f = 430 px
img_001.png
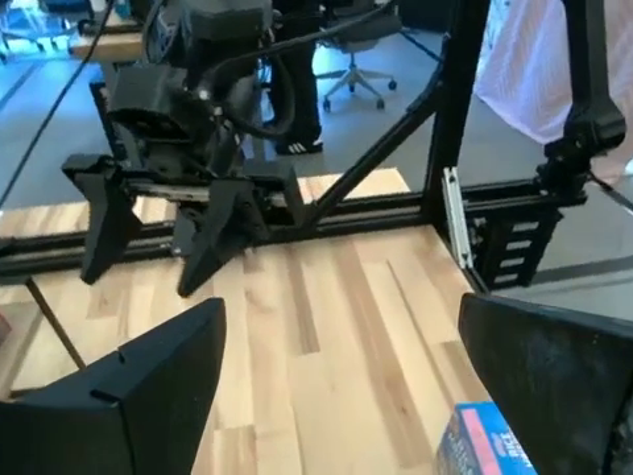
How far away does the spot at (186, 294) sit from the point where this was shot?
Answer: Its depth is about 0.267 metres.
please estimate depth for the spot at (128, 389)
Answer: Maybe 0.060 metres.
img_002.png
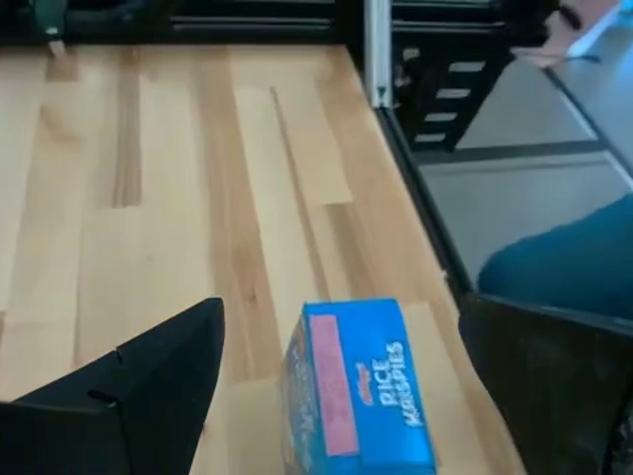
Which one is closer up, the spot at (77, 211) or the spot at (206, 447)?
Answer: The spot at (206, 447) is closer to the camera.
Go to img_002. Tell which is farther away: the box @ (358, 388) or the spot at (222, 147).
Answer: My answer is the spot at (222, 147).
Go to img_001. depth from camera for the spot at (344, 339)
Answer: It's 0.555 metres away.
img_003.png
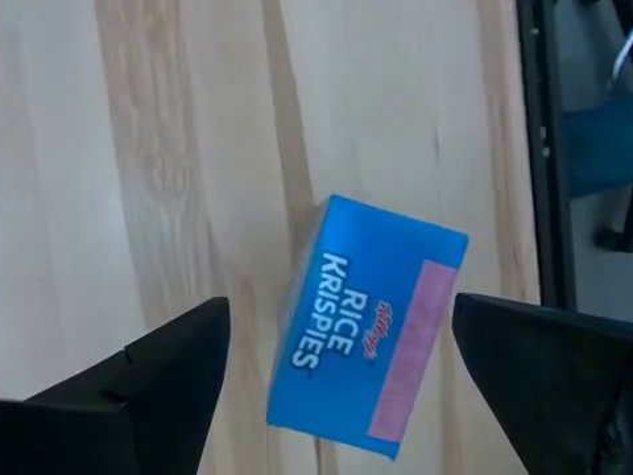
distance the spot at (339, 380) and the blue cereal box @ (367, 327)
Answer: Somewhere around 0.018 metres.
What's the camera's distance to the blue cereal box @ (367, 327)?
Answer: It's 0.130 metres away.
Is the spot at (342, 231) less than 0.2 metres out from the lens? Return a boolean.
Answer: True
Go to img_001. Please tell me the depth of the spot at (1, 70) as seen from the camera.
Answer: 3.911 metres from the camera.
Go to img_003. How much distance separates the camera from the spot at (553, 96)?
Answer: 0.270 metres, roughly.
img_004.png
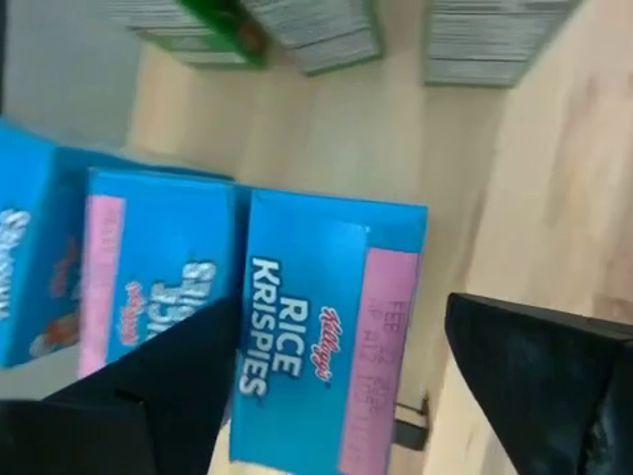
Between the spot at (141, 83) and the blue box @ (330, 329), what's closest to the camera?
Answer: The blue box @ (330, 329) is closer to the camera.
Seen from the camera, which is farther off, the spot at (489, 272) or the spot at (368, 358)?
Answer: Farther: the spot at (489, 272)
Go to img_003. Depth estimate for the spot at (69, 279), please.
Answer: The depth is 0.238 metres.
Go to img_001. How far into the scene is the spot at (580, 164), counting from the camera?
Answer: About 0.728 metres from the camera.
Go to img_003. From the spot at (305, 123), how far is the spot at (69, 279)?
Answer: Around 0.163 metres.
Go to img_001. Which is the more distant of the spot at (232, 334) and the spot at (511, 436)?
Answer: The spot at (232, 334), by depth.
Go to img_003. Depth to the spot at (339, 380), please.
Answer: Roughly 0.131 metres.
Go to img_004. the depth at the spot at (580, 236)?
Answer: About 0.330 metres.
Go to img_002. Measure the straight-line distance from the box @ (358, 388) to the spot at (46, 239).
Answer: ~0.269 metres
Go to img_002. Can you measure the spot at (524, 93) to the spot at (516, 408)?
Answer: About 2.565 metres apart.
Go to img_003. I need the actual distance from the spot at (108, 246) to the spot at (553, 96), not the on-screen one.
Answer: Best guess: 0.283 metres.
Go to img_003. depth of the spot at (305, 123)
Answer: Around 0.250 metres.
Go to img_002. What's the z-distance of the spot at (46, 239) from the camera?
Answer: 0.313 metres.
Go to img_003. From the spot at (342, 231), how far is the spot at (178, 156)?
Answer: Close to 0.148 metres.
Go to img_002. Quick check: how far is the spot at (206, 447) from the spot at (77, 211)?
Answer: Straight line: 0.207 metres.
